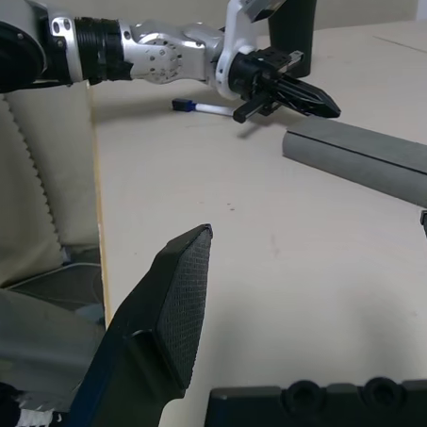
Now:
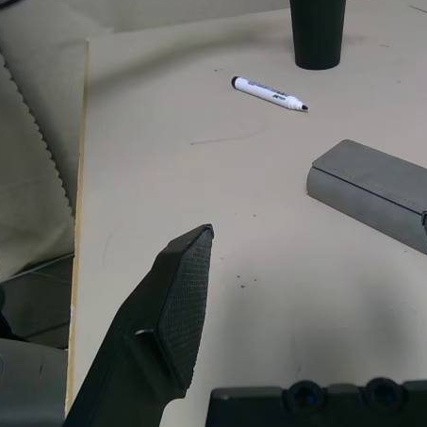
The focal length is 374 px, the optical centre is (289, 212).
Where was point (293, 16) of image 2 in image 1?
[269, 34]
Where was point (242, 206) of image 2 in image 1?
[232, 165]
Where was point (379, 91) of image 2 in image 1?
[341, 92]
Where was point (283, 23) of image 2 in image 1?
[260, 46]
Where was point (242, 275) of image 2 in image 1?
[235, 206]
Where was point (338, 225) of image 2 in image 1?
[309, 176]
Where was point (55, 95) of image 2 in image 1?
[45, 116]
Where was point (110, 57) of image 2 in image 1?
hidden
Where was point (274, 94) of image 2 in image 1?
hidden
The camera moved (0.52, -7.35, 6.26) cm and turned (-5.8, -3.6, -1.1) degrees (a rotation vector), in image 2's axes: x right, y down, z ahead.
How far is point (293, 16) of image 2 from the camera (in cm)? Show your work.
Match in image 1: (269, 34)
Lens distortion: small
Without the rotation = (269, 34) rotated by (5.8, 3.6, 1.1) degrees = (296, -15)
Parallax in y = -15 - 16 = -31 px
Pixels from centre = -15 - 212 = -227 px
Depth = (focal length * move down - pixels from centre * move ahead) / parallax = (374 * (-7.35) - (-227) * 6.26) / (-31) = (-2748.9 - (-1421.02)) / (-31) = -1327.88 / (-31) = 42.8 cm
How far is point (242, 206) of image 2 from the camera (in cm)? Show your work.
Match in image 1: (232, 165)
Lens distortion: small
Without the rotation = (232, 165) rotated by (5.8, 3.6, 1.1) degrees = (256, 126)
Parallax in y = 126 - 206 = -80 px
Pixels from centre = 126 - 212 = -86 px
Depth = (focal length * move down - pixels from centre * move ahead) / parallax = (374 * (-7.35) - (-86) * 6.26) / (-80) = (-2748.9 - (-538.36)) / (-80) = -2210.54 / (-80) = 27.6 cm
